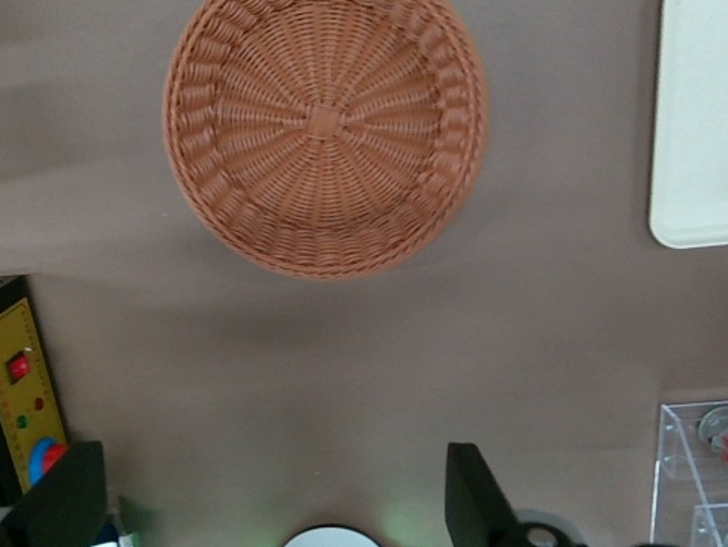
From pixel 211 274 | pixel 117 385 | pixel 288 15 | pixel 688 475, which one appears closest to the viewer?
pixel 288 15

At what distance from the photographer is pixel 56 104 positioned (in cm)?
56.3

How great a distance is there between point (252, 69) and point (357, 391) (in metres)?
0.368

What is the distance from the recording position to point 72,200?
0.595 meters

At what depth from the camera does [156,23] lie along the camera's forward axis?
0.542 m

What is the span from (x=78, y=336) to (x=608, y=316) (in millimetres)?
592

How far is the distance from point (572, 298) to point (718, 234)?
0.155 meters

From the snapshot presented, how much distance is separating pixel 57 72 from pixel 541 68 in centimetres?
47.4

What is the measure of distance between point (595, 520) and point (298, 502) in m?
0.365

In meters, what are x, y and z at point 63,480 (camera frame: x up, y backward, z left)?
(-0.045, -0.123, 0.066)

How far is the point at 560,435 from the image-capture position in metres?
0.694

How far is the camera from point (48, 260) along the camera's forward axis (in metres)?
0.615

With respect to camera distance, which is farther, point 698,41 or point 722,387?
point 722,387

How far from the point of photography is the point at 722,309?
25.45 inches

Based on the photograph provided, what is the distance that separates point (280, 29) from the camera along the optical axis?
53.7 cm

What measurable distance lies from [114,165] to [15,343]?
0.214m

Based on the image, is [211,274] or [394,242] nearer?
[394,242]

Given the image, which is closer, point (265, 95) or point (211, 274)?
point (265, 95)

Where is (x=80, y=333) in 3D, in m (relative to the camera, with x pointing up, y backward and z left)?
(-0.069, -0.644, 0.326)

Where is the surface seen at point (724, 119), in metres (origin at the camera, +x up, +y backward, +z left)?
(0.149, -0.581, -0.346)

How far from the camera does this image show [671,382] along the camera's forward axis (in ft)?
2.212

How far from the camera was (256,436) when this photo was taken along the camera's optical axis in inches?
27.18

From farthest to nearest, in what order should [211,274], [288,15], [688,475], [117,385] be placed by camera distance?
[688,475]
[117,385]
[211,274]
[288,15]
